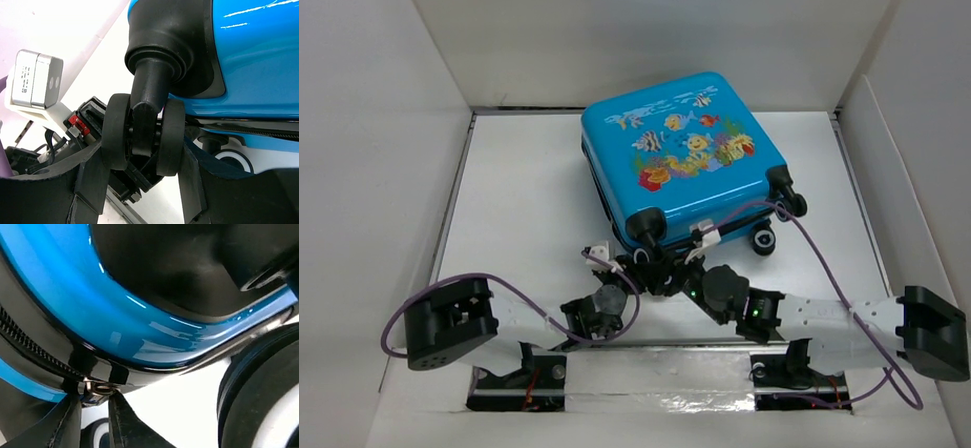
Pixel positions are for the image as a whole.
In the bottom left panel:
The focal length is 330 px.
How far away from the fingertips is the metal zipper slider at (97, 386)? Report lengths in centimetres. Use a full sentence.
The straight-line distance between the gripper tips and the metal zipper slider at (97, 386) is 2 cm.
